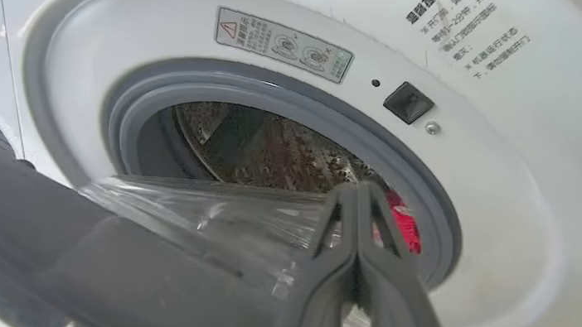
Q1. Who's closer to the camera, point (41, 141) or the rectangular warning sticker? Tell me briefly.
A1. That's the rectangular warning sticker.

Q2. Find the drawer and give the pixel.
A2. I don't see any drawer in this image.

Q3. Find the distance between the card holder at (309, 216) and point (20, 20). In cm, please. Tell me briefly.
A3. I can't spot any card holder.

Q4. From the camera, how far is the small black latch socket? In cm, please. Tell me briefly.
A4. Maybe 23.1 centimeters.

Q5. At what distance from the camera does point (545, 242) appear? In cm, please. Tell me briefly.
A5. Somewhere near 26.2 centimeters.

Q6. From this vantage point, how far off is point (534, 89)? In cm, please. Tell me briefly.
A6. About 17.3 centimeters from the camera.

